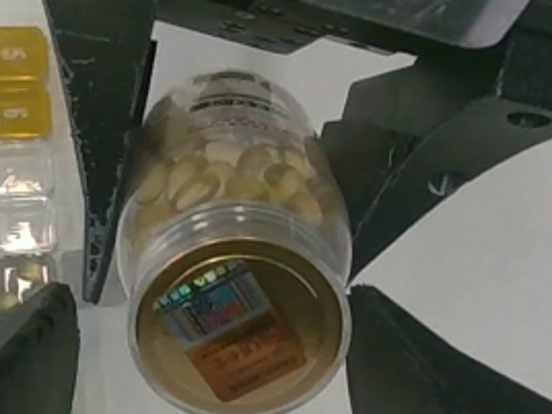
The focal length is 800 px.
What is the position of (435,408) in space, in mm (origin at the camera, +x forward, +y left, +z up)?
(91, -18, -23)

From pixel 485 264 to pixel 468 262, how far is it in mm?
10

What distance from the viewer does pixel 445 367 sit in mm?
104

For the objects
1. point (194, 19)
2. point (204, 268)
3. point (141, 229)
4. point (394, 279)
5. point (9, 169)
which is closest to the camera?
point (204, 268)

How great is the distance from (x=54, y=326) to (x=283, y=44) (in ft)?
0.357

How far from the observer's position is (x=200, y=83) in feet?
0.654

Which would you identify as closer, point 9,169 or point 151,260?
point 151,260

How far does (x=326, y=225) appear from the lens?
0.159 m

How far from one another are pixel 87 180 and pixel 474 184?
0.334 metres

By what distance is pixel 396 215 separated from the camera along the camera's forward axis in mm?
186

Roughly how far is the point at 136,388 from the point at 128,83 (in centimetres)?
28.4

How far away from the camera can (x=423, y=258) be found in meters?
0.462

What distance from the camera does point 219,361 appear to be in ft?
0.476

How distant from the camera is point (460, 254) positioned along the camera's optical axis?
0.468m

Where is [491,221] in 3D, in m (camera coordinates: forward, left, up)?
(0.475, -0.124, -0.008)

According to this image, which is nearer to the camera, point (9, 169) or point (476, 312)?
point (9, 169)

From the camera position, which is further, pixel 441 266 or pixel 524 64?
pixel 441 266

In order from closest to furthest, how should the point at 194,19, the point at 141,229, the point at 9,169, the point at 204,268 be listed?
the point at 204,268 < the point at 141,229 < the point at 194,19 < the point at 9,169

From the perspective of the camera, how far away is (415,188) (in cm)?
17.7

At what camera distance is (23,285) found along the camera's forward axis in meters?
0.385

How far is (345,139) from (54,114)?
25.1 centimetres

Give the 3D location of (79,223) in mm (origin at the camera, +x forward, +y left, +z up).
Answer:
(414, 103, -9)

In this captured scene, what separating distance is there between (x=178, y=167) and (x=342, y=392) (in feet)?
0.991
